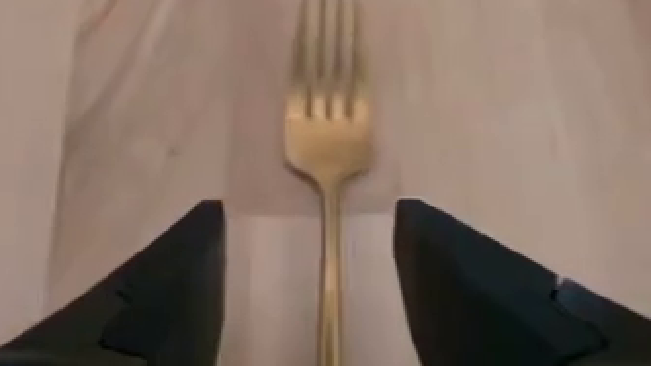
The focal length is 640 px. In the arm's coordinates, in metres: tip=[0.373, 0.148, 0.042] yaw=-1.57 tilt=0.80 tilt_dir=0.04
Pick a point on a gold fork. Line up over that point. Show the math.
Gold fork: at (327, 96)
Going straight down, the gripper lands at: (310, 279)
Error right in the picture: about 0.006 m
Error up in the picture: about 0.050 m
Picture right, in the arm's axes = (cos(yaw), sin(yaw)) = (cos(-1.57), sin(-1.57)) = (0.001, -1.000)
Picture up, in the arm's axes = (-sin(yaw), cos(yaw)) = (1.000, 0.001)
Move = error right * picture right + error up * picture up = 0.006 * (0.001, -1.000) + 0.050 * (1.000, 0.001) = (0.050, -0.006) m
Goal = tip + move = (0.373, 0.148) + (0.050, -0.006) = (0.423, 0.142) m
Distance to move = sqrt(0.050^2 + (-0.006)^2) = 0.050 m
Lined up before the move (within 0.02 m)? 0.050 >= 0.02, so no
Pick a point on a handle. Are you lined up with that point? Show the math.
Handle: at (331, 194)
Going straight down, the gripper lands at: (310, 279)
Error right in the picture: about 0.006 m
Error up in the picture: about 0.021 m
Picture right, in the arm's axes = (cos(yaw), sin(yaw)) = (cos(-1.57), sin(-1.57)) = (0.001, -1.000)
Picture up, in the arm's axes = (-sin(yaw), cos(yaw)) = (1.000, 0.001)
Move = error right * picture right + error up * picture up = 0.006 * (0.001, -1.000) + 0.021 * (1.000, 0.001) = (0.021, -0.006) m
Goal = tip + move = (0.373, 0.148) + (0.021, -0.006) = (0.394, 0.142) m
Distance to move = sqrt(0.021^2 + (-0.006)^2) = 0.022 m
Lined up (within 0.02 m)? 0.022 >= 0.02, so no
